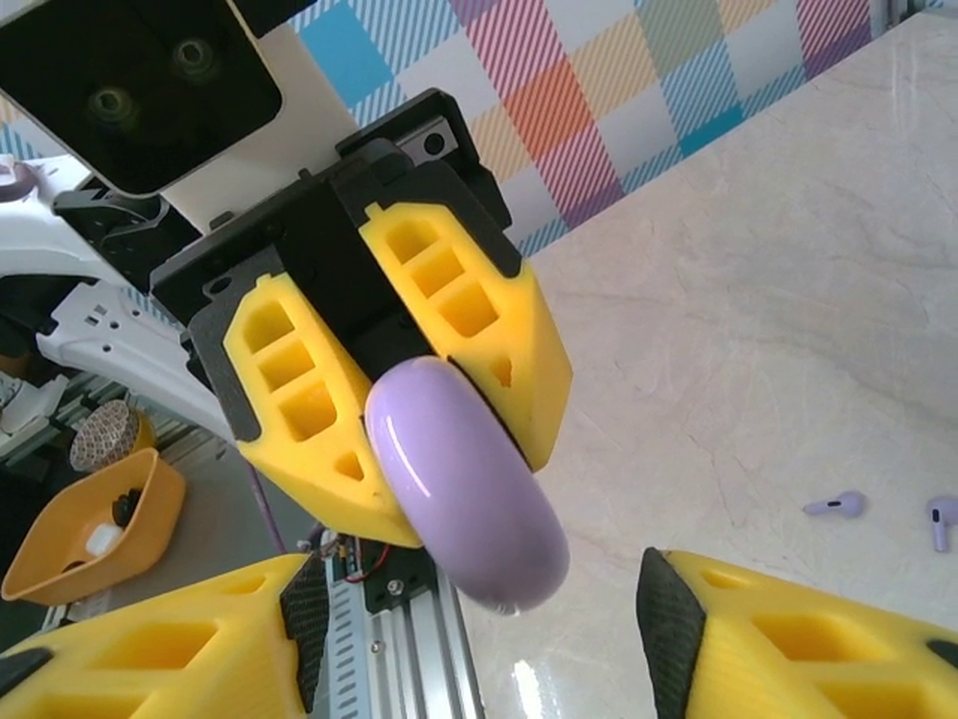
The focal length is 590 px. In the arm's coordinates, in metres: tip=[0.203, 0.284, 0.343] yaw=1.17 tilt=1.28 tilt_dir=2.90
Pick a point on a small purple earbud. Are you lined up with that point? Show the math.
Small purple earbud: at (849, 502)
Where the gripper would land if lowered straight down: (481, 583)
Error right in the image ≈ 0.103 m
Error up in the image ≈ 0.162 m
Image right, in the arm's axes = (cos(yaw), sin(yaw)) = (cos(1.17), sin(1.17)) = (0.390, 0.921)
Image up, in the arm's axes = (-sin(yaw), cos(yaw)) = (-0.921, 0.390)
Move = error right × image right + error up × image up = 0.103 × (0.390, 0.921) + 0.162 × (-0.921, 0.390) = (-0.109, 0.158) m
Target = tip + move = (0.203, 0.284) + (-0.109, 0.158) = (0.094, 0.442) m
Length of the move = √((-0.109)² + 0.158²) = 0.192 m
Lined up (within 0.02 m)? 0.192 ≥ 0.02, so no
